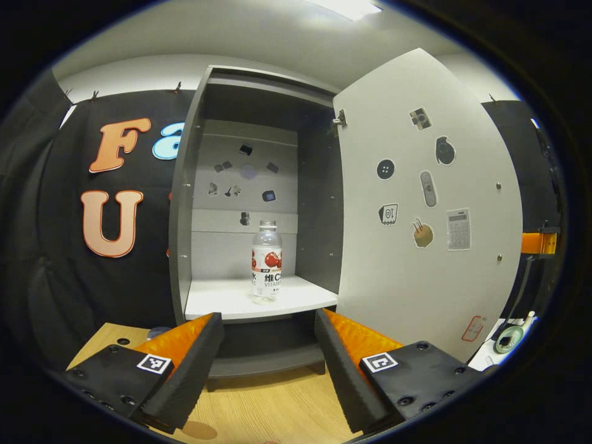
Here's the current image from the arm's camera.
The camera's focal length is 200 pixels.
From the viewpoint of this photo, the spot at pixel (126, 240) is 553 mm away.
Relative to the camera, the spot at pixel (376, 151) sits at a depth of 349 mm.
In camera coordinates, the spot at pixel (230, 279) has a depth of 586 mm.
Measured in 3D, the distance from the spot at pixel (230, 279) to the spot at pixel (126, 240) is 474 mm.
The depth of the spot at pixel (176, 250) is 271 mm.
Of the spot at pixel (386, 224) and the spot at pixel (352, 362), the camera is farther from the spot at pixel (386, 224).
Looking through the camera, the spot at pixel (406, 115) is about 263 mm away.
